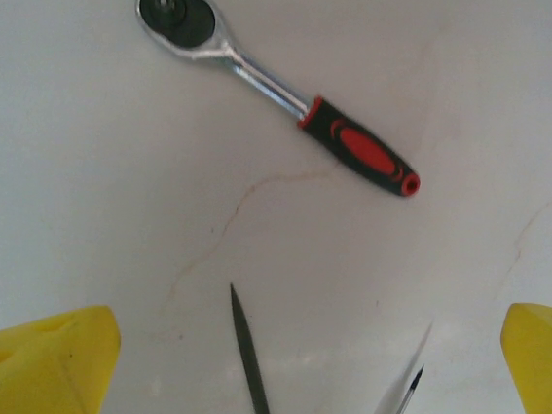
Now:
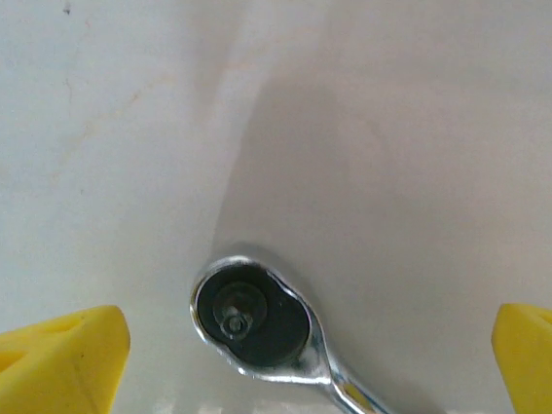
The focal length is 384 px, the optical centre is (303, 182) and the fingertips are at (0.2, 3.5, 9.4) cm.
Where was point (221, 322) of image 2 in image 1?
[157, 15]
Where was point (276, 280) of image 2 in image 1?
out of view
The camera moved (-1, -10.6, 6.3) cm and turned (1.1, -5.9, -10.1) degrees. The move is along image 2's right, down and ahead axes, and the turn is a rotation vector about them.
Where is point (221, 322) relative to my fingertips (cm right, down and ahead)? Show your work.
Match in image 1: (157, 15)
Lens distortion: small
Without the rotation = (157, 15) rotated by (-1.1, 5.9, 10.1) degrees = (231, 10)
Disparity in y = 10 - 322 = -312 px
Pixels from centre = 10 - 182 = -172 px
Depth = (focal length * move down - pixels from centre * move ahead) / disparity = (384 * (-10.6) - (-172) * 6.3) / (-312) = (-4070.4 - (-1083.6)) / (-312) = -2986.8 / (-312) = 9.6 cm
Right of the camera = (x - centre x) * depth / focal length = (221 - 303) * 9.6 / 384 = -2.0 cm
Down from the camera = (y - centre y) * depth / focal length = (322 - 182) * 9.6 / 384 = 3.5 cm
Offset = (right, down, depth) - fingertips = (-2.0, 3.5, 9.6) - (0.2, 3.5, 9.4) = (-2.2, 0.0, 0.2) cm
Between the fingers? maybe
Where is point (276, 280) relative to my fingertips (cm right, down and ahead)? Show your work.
Match in image 1: out of view, so can't triangulate
Depth by eye ≈ 9.6 cm
Right of the camera = (x - centre x) * depth / focal length = (276 - 303) * 9.6 / 384 = -0.7 cm
Down from the camera = (y - centre y) * depth / focal length = (280 - 182) * 9.6 / 384 = 2.4 cm
Offset = (right, down, depth) - fingertips = (-0.7, 2.4, 9.6) - (0.2, 3.5, 9.4) = (-0.9, -1.1, 0.2) cm
Between the fingers? maybe
